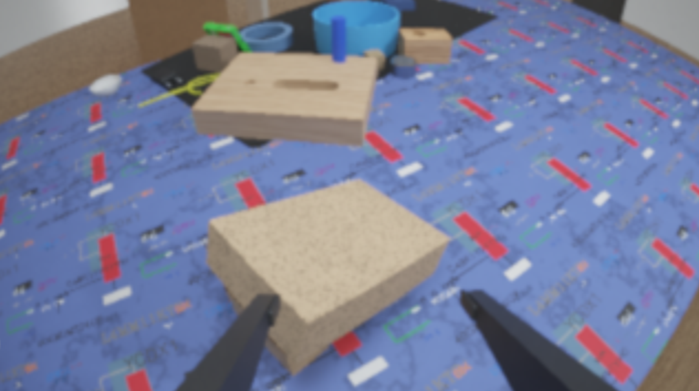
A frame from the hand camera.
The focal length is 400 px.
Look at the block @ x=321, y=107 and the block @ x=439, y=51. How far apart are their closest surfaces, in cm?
~7.5 cm.
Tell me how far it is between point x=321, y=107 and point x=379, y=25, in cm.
~22.3 cm.
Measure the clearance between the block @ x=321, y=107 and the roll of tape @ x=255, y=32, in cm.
~7.7 cm.
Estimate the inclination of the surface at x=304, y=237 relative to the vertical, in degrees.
~69 deg.
